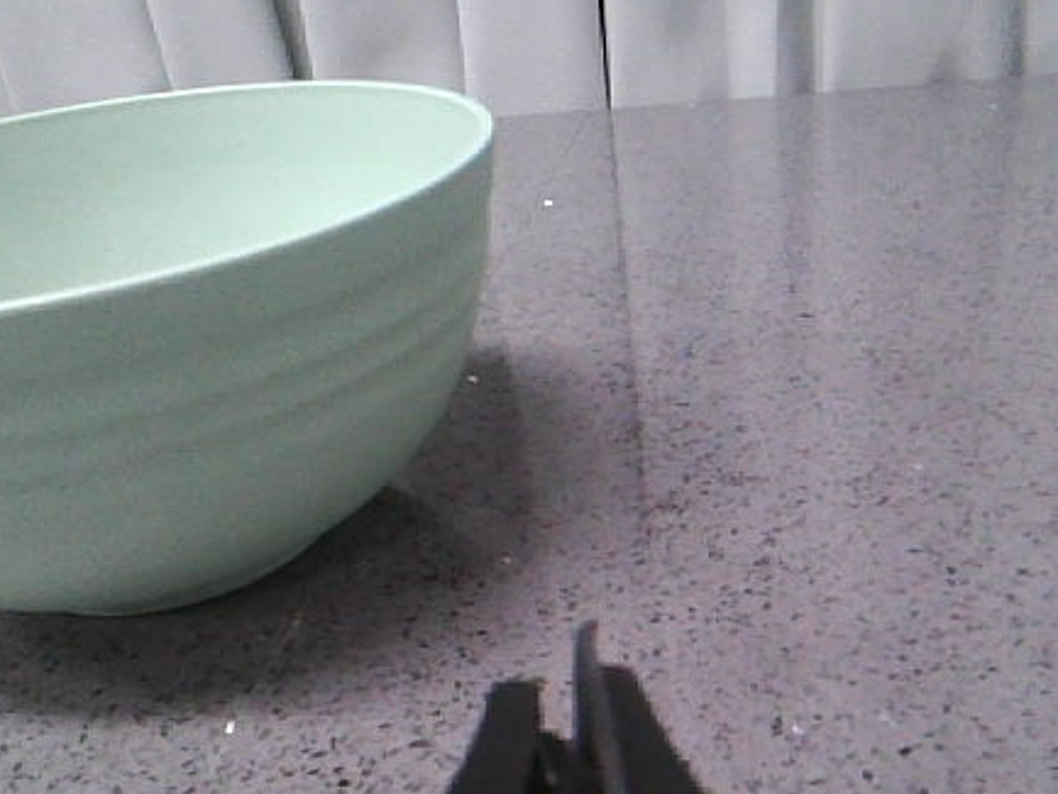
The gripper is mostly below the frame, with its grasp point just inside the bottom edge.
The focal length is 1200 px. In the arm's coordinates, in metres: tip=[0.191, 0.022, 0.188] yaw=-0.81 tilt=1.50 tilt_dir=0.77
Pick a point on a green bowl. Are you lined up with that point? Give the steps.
Green bowl: at (116, 370)
Spot straight below the gripper: below the picture
Gap right in the picture: about -0.078 m
Gap up in the picture: about 0.105 m
Picture right, in the arm's axes = (cos(yaw), sin(yaw)) = (cos(-0.81), sin(-0.81)) = (0.689, -0.724)
Picture up, in the arm's axes = (-sin(yaw), cos(yaw)) = (0.724, 0.689)
Move = gap right * picture right + gap up * picture up = -0.078 * (0.689, -0.724) + 0.105 * (0.724, 0.689) = (0.022, 0.129) m
New position = tip + move = (0.191, 0.022) + (0.022, 0.129) = (0.213, 0.151) m
Length of the move = sqrt(0.022^2 + 0.129^2) = 0.131 m
Lined up (within 0.02 m)? 0.131 >= 0.02, so no
